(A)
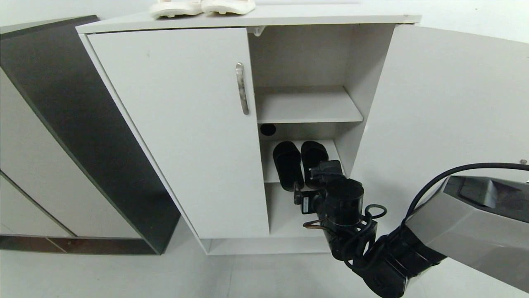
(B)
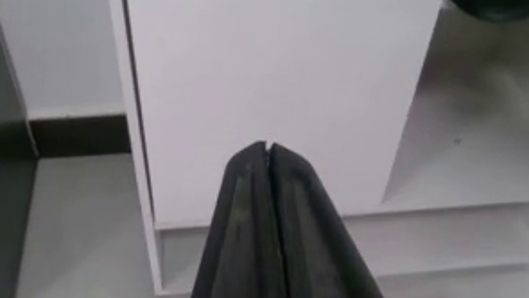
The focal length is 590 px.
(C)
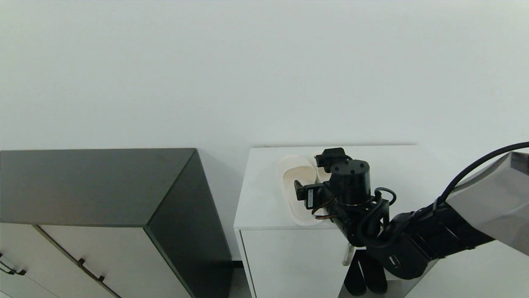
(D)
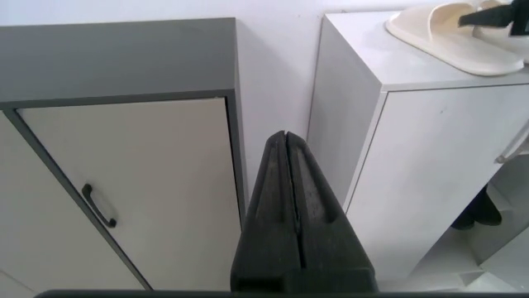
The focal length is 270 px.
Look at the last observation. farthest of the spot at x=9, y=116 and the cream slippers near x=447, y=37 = cream slippers near x=447, y=37
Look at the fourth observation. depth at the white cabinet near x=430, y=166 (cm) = 46.0
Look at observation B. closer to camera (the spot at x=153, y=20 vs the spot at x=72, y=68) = spot at x=153, y=20
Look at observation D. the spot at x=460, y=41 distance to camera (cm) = 42.7
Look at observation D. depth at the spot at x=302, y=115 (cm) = 73.6
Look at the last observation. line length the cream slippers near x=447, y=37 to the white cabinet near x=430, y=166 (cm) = 21.4
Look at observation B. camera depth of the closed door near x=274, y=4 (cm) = 48.0
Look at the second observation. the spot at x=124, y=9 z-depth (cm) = 46.3
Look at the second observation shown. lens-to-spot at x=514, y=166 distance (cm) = 72.9
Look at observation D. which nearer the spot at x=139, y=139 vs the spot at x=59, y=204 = spot at x=139, y=139
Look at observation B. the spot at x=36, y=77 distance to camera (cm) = 82.6
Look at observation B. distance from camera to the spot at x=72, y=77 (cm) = 83.6
